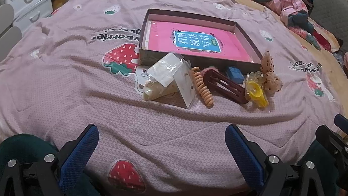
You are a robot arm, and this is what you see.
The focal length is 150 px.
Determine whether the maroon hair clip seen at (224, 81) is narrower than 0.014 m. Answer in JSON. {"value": false}
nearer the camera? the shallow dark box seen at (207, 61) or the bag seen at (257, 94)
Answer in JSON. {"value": "bag"}
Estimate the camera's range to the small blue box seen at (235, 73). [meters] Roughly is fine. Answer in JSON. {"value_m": 0.29}
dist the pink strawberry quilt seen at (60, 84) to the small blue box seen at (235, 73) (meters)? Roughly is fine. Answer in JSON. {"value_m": 0.35}
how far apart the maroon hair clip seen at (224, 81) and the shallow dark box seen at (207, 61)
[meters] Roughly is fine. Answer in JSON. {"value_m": 0.05}
